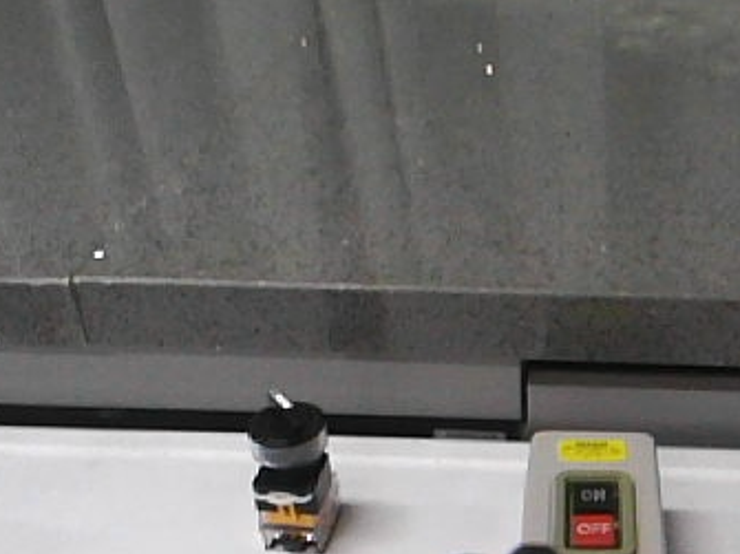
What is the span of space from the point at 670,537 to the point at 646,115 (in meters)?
0.322

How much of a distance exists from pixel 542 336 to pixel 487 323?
27mm

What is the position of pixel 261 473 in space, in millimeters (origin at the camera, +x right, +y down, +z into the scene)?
(-48, 88, 487)

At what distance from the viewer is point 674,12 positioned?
919 millimetres

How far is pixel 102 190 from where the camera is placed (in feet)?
2.161

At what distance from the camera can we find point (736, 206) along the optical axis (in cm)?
56.8

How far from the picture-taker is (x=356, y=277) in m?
0.531

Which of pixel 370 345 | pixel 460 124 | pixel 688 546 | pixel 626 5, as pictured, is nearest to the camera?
pixel 688 546

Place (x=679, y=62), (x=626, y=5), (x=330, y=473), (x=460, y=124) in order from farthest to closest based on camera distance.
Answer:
(x=626, y=5)
(x=679, y=62)
(x=460, y=124)
(x=330, y=473)

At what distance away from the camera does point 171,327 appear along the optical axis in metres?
0.556

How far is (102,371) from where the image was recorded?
596mm

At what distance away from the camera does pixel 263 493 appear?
1.579 ft

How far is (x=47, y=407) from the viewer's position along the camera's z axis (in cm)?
61.7

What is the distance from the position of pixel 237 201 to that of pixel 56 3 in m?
0.551

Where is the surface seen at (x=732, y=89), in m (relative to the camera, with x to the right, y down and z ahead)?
(0.251, -0.131, 0.736)

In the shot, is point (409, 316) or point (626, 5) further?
point (626, 5)

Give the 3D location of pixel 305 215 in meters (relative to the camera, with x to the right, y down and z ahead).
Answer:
(-0.034, -0.033, 0.601)

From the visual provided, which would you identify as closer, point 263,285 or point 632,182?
point 263,285

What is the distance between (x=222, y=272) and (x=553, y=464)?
0.195 metres

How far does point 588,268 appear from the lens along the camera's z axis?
1.696 feet

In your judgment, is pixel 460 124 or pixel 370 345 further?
pixel 460 124

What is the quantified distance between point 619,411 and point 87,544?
0.263 meters

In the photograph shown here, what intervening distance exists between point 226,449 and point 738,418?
0.265m
